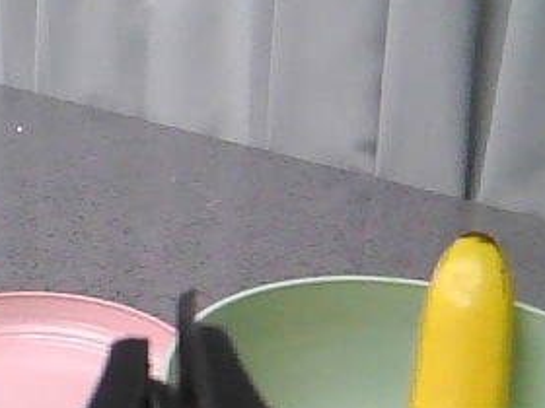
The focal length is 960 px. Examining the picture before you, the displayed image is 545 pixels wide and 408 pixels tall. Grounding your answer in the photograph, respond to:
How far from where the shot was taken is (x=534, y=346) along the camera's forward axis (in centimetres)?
44.4

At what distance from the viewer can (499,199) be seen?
866 millimetres

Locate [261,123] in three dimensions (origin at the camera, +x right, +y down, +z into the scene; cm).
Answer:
(-1.1, -8.1, 96.3)

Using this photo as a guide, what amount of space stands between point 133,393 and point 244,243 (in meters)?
0.64

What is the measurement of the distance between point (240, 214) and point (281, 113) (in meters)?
0.18

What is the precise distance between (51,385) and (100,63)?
0.59 metres

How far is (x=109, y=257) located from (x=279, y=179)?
23.5 cm

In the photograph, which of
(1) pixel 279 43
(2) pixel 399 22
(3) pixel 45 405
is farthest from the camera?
(1) pixel 279 43

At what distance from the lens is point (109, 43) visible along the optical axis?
40.66 inches

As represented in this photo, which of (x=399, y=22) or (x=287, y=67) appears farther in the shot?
(x=287, y=67)

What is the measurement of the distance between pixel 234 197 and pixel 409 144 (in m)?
0.17

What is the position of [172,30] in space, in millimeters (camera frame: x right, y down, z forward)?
(-104, -182, 989)

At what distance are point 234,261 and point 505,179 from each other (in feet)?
0.91

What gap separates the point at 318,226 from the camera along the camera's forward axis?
0.79m

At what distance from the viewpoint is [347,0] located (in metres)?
0.87

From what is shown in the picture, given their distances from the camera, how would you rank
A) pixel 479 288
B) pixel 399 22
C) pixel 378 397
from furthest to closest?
pixel 399 22
pixel 378 397
pixel 479 288

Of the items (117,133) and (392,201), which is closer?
(392,201)

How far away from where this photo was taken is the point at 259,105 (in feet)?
3.15

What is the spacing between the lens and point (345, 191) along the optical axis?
87.2cm

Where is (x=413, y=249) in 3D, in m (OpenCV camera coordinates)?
(0.106, 0.034, 0.757)

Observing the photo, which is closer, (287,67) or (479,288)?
(479,288)

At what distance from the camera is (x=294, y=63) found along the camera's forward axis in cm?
92.0

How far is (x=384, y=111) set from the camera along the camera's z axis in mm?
887
